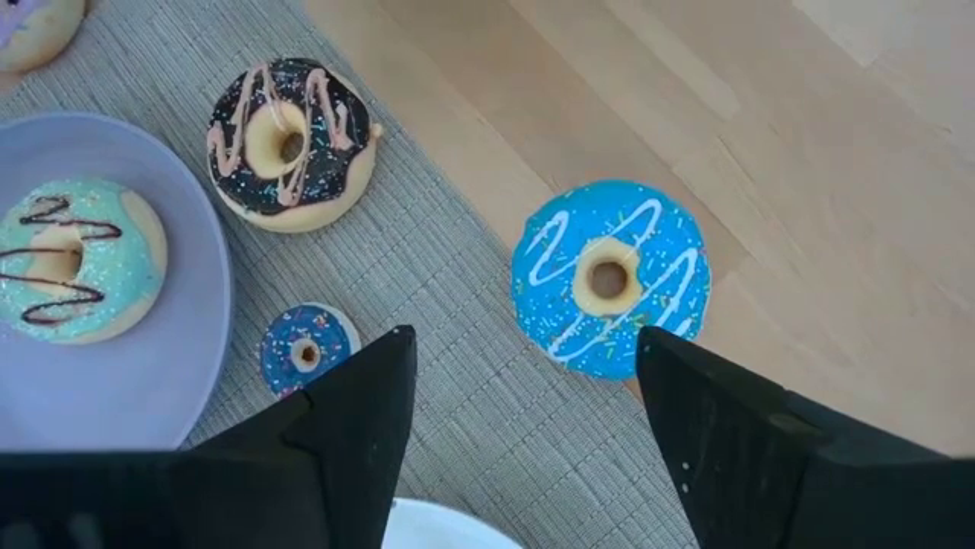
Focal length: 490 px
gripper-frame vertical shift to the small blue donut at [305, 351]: down: 2.4 in
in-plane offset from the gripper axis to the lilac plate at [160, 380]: left: 7.0 in, down: 3.3 in
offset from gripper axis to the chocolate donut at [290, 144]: left: 4.4 in, up: 1.2 in
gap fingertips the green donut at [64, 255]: 10.1 in
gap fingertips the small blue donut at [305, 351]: 6.3 in
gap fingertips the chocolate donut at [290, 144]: 7.8 in
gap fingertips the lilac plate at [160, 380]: 9.0 in
